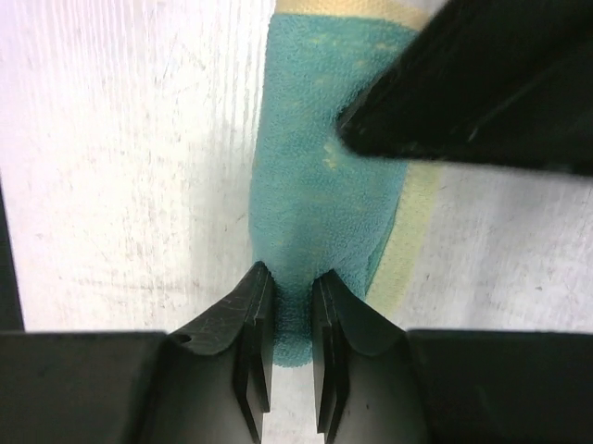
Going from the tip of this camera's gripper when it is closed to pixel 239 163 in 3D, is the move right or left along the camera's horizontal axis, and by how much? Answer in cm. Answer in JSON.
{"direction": "left", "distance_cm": 2.2}

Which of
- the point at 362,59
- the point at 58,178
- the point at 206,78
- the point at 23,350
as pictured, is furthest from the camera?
the point at 58,178

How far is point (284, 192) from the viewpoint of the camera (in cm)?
10.8

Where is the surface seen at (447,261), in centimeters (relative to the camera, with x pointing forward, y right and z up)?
(16.6, 7.0, -1.8)

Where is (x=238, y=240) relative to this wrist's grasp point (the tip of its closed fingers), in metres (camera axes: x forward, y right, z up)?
(0.028, -0.024, 0.009)

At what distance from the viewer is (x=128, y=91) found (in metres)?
0.162

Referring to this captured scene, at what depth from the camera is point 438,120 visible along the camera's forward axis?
92 mm

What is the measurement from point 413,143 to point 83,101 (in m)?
0.150

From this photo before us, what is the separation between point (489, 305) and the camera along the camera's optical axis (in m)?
0.169

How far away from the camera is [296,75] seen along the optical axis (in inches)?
3.74

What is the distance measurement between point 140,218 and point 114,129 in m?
0.044

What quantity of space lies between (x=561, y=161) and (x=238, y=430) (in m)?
0.090

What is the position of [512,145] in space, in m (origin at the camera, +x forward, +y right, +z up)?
(0.086, 0.052, 0.018)

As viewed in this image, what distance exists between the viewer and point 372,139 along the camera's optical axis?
102 mm

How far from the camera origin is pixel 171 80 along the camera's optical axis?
158 millimetres

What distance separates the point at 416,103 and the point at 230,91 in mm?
91

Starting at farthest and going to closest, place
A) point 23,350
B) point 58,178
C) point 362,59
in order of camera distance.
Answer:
point 58,178 > point 362,59 > point 23,350

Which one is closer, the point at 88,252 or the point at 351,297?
the point at 351,297

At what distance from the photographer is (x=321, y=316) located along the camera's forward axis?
91 mm

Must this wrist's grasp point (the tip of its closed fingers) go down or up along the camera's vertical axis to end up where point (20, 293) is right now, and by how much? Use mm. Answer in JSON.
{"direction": "down", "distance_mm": 23}

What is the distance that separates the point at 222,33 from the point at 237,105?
0.096 ft

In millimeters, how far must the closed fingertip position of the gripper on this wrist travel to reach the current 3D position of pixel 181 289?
72

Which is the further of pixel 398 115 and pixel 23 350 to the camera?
pixel 398 115

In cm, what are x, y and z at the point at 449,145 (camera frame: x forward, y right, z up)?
(9.4, 4.0, 1.9)

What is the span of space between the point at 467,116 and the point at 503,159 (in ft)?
0.046

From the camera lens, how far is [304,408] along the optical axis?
20.4 centimetres
